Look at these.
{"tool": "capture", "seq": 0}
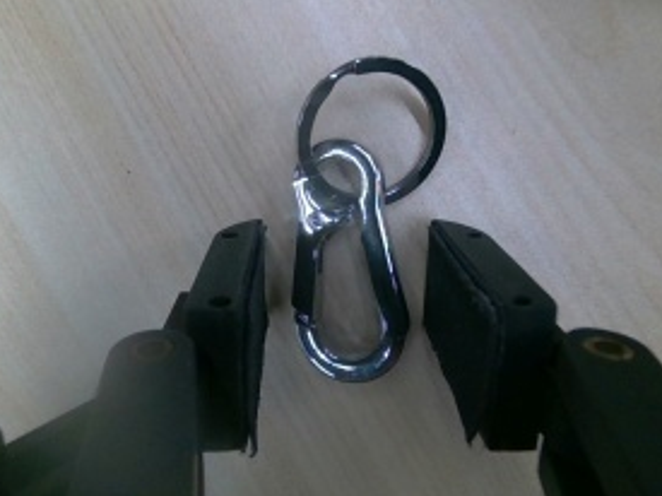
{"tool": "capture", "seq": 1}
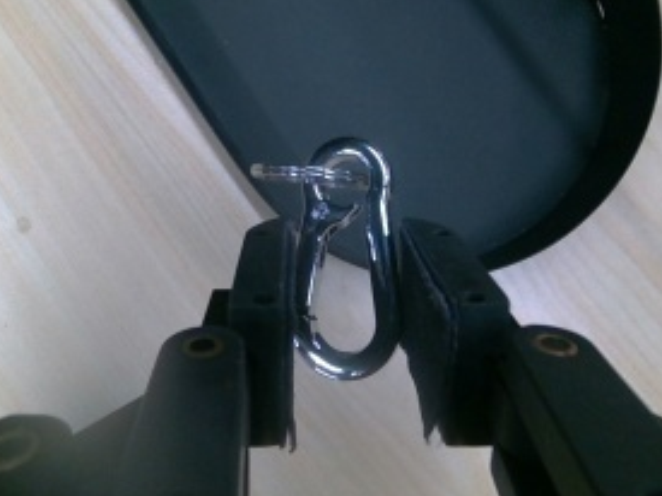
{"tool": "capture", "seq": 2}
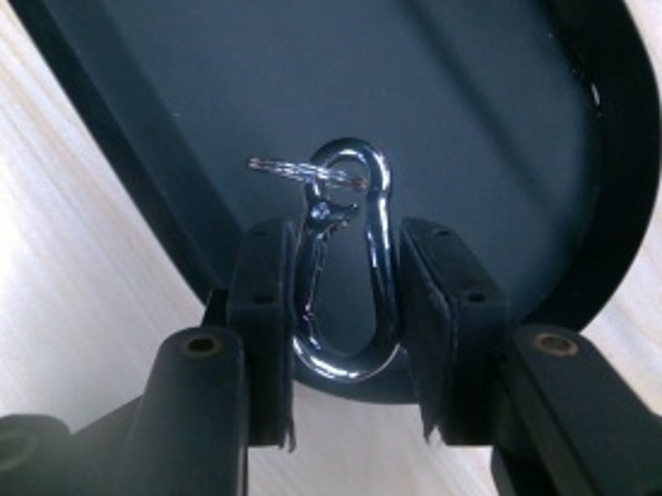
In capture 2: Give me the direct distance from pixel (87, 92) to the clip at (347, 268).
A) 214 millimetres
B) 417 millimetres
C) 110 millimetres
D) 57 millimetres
C) 110 millimetres

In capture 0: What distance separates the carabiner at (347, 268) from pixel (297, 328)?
19 millimetres

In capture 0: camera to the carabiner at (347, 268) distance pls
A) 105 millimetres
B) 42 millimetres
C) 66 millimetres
A) 105 millimetres

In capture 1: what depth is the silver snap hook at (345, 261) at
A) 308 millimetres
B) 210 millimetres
B) 210 millimetres

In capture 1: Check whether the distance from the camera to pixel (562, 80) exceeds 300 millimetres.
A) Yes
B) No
B) No

